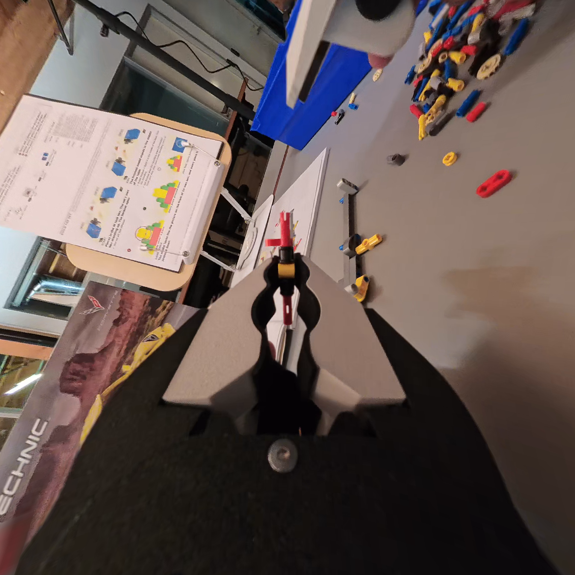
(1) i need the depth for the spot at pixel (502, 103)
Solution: Roughly 14 cm from the viewpoint.
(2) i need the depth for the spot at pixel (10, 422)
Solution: Roughly 308 cm from the viewpoint.
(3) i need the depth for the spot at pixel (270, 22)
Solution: Roughly 442 cm from the viewpoint.
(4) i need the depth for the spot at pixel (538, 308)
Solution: Roughly 10 cm from the viewpoint.
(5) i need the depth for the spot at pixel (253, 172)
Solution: Roughly 392 cm from the viewpoint.
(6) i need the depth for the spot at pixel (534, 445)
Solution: Roughly 9 cm from the viewpoint.
